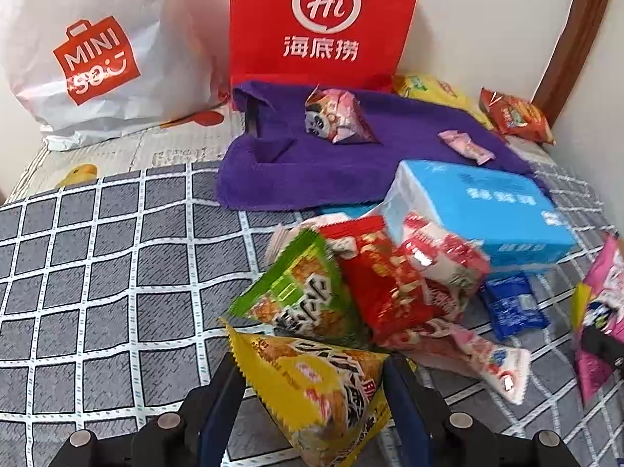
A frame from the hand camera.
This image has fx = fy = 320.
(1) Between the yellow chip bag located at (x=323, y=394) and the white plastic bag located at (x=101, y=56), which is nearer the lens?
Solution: yellow chip bag
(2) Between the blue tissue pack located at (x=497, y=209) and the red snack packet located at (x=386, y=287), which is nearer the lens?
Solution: red snack packet
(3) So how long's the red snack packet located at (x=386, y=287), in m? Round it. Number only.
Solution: 0.07
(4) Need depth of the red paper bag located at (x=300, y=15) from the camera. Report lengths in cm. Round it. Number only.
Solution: 28
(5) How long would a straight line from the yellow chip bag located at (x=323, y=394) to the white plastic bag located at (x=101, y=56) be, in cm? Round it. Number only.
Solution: 38
